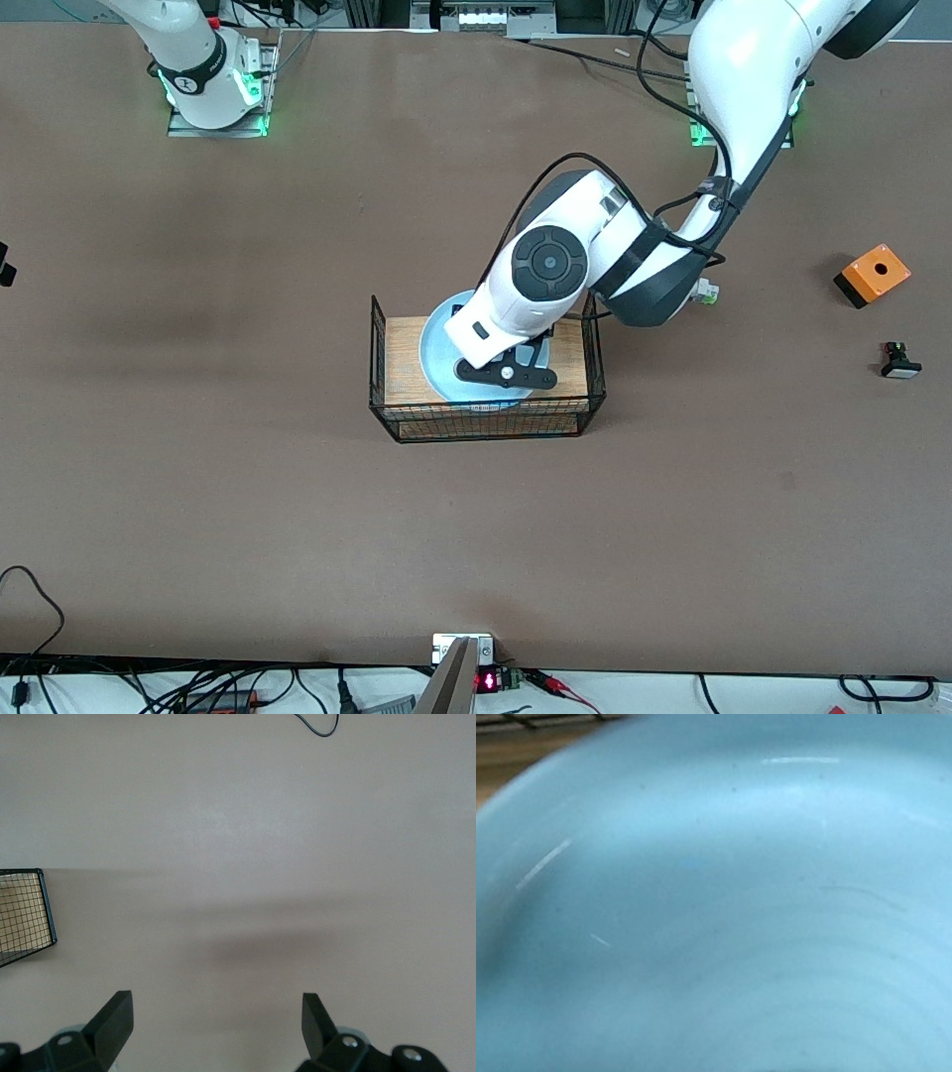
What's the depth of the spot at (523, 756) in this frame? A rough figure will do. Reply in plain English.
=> Seen from the camera, the spot at (523, 756) lies at a depth of 142 mm.
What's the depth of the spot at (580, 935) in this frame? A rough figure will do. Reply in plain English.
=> Seen from the camera, the spot at (580, 935) lies at a depth of 143 mm.
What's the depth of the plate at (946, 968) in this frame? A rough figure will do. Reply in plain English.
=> Seen from the camera, the plate at (946, 968) lies at a depth of 146 mm.
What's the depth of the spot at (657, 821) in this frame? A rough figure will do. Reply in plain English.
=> Seen from the camera, the spot at (657, 821) lies at a depth of 137 mm.
